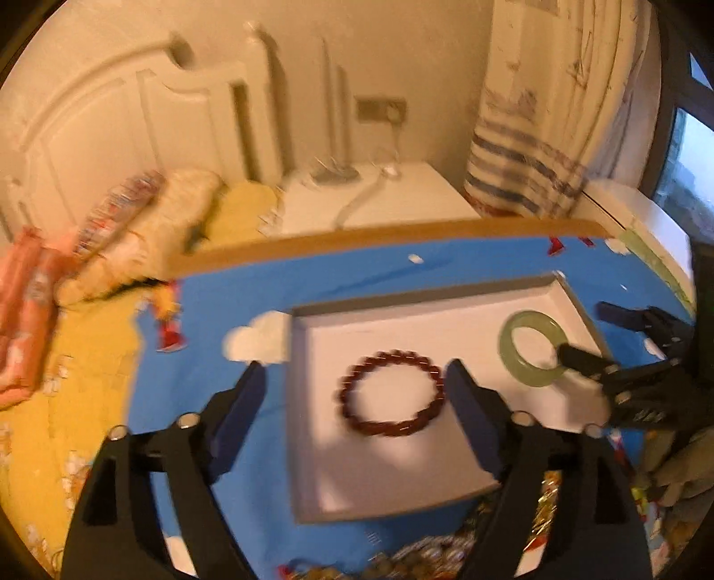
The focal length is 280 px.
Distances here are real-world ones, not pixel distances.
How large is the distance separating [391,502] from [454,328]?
16.1 cm

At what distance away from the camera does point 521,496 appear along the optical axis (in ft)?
0.141

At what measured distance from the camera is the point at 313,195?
0.748 metres

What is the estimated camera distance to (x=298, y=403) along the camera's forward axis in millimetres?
186

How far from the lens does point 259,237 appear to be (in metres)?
0.645

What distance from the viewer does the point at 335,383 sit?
0.689ft

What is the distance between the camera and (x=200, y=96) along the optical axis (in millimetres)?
590

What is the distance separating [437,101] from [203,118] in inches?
31.14

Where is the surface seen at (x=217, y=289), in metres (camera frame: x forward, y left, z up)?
(0.281, 0.155, 0.005)

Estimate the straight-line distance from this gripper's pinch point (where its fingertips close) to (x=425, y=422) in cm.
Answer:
8.9

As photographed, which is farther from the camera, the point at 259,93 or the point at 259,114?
the point at 259,114

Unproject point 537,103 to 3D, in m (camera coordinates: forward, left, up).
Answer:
(0.477, -0.483, 0.503)

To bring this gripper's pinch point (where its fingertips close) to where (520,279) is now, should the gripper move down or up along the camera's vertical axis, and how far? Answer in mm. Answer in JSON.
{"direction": "up", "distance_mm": 49}

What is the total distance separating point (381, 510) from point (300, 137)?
38.12 inches

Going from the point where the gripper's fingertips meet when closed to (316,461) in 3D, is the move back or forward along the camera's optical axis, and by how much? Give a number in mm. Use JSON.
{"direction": "forward", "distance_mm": 36}

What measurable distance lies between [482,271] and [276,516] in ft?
1.017

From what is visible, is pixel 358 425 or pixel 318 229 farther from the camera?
pixel 318 229

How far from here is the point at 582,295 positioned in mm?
264

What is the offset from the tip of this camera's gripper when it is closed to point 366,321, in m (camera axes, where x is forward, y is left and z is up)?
(0.118, -0.010, 0.010)

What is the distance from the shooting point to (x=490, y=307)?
257 millimetres

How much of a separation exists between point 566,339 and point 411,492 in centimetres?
19.4

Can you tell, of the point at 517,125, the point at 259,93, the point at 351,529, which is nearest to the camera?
the point at 351,529

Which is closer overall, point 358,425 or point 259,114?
point 358,425

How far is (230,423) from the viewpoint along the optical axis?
0.247 ft

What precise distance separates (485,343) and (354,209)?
0.530 meters

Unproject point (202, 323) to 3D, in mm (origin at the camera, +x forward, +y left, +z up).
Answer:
(250, 157, -31)

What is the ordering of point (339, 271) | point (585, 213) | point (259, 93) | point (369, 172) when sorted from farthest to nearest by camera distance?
point (369, 172)
point (259, 93)
point (585, 213)
point (339, 271)
